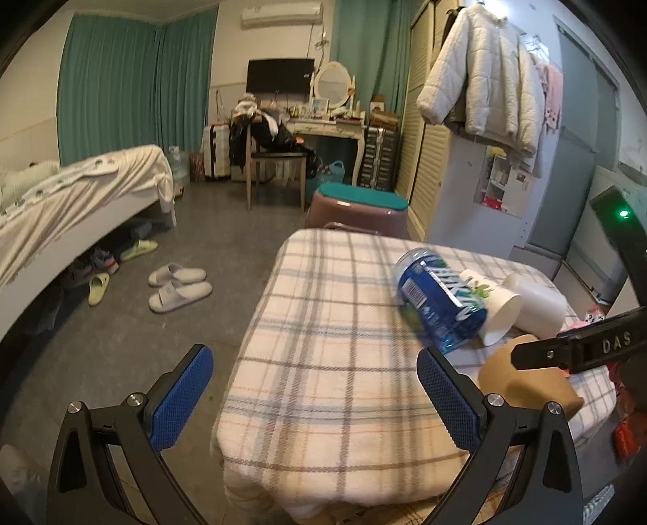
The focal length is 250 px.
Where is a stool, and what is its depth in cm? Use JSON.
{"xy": [342, 206], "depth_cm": 73.7}
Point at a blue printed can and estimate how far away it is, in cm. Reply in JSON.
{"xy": [452, 314], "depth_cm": 20.1}
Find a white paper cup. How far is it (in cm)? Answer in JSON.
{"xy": [504, 305], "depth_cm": 20.6}
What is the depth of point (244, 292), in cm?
107.0
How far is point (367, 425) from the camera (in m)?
0.167
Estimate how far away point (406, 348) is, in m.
0.236
